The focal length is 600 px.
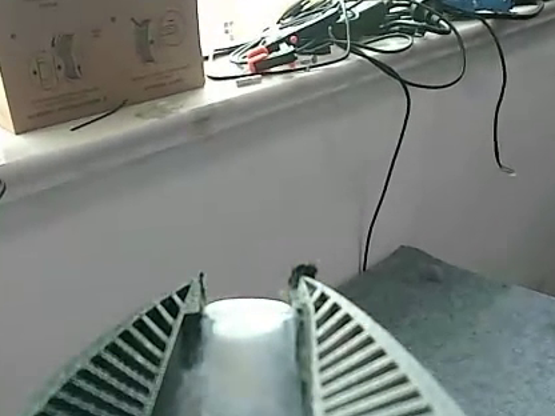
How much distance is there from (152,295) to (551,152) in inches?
30.96

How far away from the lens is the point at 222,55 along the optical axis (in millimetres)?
706

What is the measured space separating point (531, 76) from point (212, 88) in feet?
1.940

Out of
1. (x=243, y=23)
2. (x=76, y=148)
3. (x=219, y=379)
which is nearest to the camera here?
(x=219, y=379)

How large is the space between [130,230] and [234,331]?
0.402m

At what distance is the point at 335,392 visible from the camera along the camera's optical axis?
0.318 ft

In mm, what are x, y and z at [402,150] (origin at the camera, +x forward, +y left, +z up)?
(753, -152, 71)

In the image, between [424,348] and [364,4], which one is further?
[364,4]

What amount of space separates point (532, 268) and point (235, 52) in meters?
0.704

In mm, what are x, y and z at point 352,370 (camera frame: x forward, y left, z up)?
(101, -12, -27)

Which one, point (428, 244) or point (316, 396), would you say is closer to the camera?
point (316, 396)

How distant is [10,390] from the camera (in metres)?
0.464

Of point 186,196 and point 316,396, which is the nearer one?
point 316,396

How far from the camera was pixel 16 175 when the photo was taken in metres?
0.401

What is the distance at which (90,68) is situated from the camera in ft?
1.592

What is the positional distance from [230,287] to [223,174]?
119 millimetres

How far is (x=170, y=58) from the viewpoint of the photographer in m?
0.531

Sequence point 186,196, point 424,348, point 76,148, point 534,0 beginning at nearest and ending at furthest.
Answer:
point 76,148
point 186,196
point 424,348
point 534,0

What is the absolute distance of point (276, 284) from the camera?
0.654 metres

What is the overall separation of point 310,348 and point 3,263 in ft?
1.288

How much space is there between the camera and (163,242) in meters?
0.535

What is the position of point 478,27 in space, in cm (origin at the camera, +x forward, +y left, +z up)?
(77.5, -24.9, 22.5)

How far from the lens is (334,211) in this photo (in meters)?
0.693
